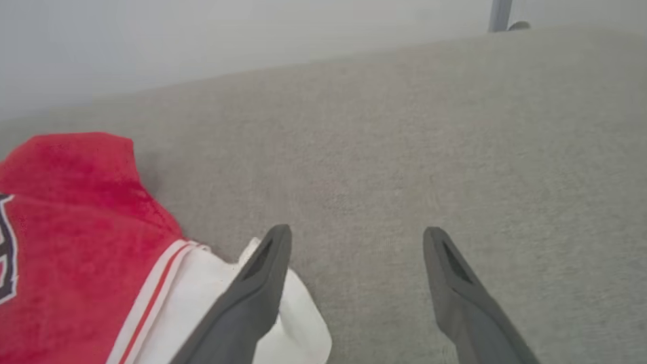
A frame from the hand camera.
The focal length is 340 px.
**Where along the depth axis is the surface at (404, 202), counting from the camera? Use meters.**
around 0.217 m

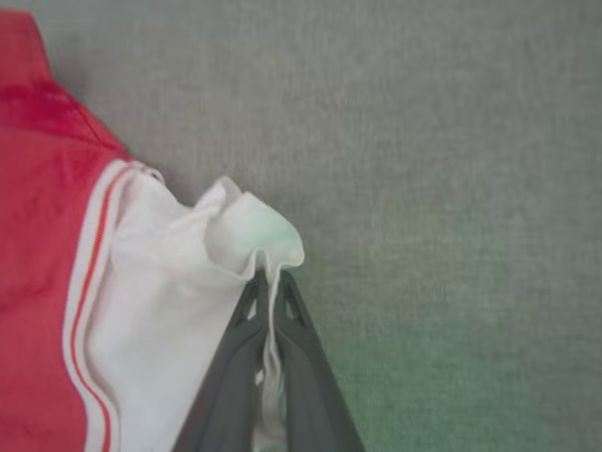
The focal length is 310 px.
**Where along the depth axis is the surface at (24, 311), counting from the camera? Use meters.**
around 0.115 m

